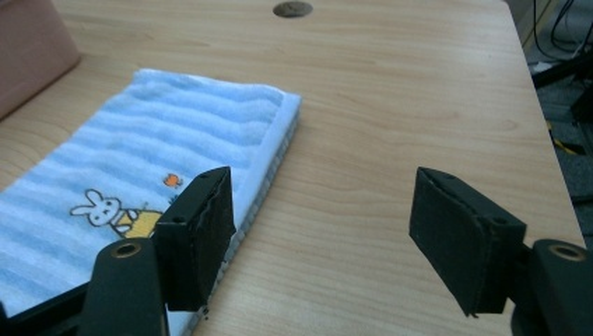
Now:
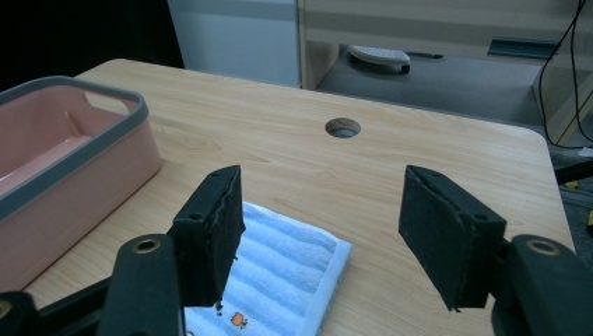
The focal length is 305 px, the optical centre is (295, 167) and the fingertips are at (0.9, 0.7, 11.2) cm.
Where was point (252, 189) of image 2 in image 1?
[191, 70]
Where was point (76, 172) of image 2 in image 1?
out of view
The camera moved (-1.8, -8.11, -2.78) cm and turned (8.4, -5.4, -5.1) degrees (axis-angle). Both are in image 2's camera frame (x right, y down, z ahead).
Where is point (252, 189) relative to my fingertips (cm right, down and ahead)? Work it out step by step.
In image 1: (191, 70)
Lens distortion: small
With the camera's turn undone = (191, 70) rotated by (-8.4, 5.4, 5.1) degrees = (232, 112)
Disparity in y = 112 - 189 = -77 px
Pixels from centre = 112 - 167 = -55 px
Depth = (focal length * move down - pixels from centre * move ahead) / disparity = (305 * (-8.11) - (-55) * (-2.78)) / (-77) = (-2473.55 - 152.9) / (-77) = -2626.45 / (-77) = 34.1 cm
Right of the camera = (x - centre x) * depth / focal length = (252 - 295) * 34.1 / 305 = -4.8 cm
Down from the camera = (y - centre y) * depth / focal length = (189 - 167) * 34.1 / 305 = 2.5 cm
From the fingertips = (right, down, depth) - fingertips = (-4.8, 2.5, 34.1) - (0.9, 0.7, 11.2) = (-5.7, 1.8, 22.9) cm
Between the fingers? no
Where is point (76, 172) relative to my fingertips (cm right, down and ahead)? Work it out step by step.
In image 1: out of view, so can't triangulate
Depth by eye ~ 27.0 cm
Right of the camera ~ -19.7 cm
Down from the camera ~ 0.5 cm
From the fingertips = (right, down, depth) - fingertips = (-19.7, 0.5, 27.0) - (0.9, 0.7, 11.2) = (-20.6, -0.2, 15.8) cm
Between the fingers? no
